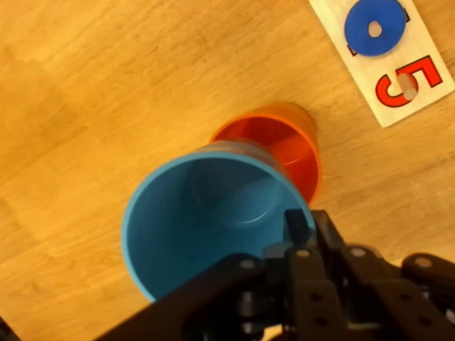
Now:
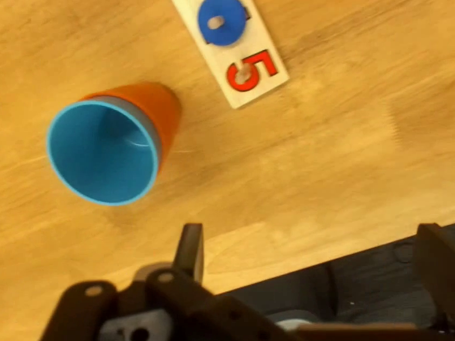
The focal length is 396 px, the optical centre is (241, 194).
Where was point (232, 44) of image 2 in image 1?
[385, 53]
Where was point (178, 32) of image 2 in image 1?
[318, 44]
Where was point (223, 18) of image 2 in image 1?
[379, 24]
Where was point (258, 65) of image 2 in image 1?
[416, 75]
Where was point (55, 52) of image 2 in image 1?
[181, 78]
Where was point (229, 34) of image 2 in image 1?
[384, 41]
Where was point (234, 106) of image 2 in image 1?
[384, 124]
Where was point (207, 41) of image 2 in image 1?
[354, 52]
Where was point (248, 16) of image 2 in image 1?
[408, 19]
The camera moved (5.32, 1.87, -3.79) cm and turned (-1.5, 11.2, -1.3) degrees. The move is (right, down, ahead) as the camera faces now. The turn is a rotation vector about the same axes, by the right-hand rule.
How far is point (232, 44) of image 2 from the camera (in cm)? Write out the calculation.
Match in image 1: (385, 53)
Lens distortion: small
Without the rotation = (385, 53) rotated by (1.5, -11.2, 1.3) degrees = (306, 51)
Shift in x = 306 - 232 = 74 px
Pixels from centre = 306 - 241 = 65 px
Depth = (focal length · move right - pixels from centre · move ahead) / shift = (396 · 5.32 - 65 · (-3.79)) / 74 = (2106.72 - (-246.35)) / 74 = 2353.07 / 74 = 31.8 cm
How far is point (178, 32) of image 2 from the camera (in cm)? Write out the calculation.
Match in image 1: (318, 44)
Lens distortion: small
Without the rotation = (318, 44) rotated by (1.5, -11.2, 1.3) degrees = (243, 36)
Shift in x = 243 - 178 = 65 px
Pixels from centre = 243 - 241 = 2 px
Depth = (focal length · move right - pixels from centre · move ahead) / shift = (396 · 5.32 - 2 · (-3.79)) / 65 = (2106.72 - (-7.58)) / 65 = 2114.3 / 65 = 32.5 cm
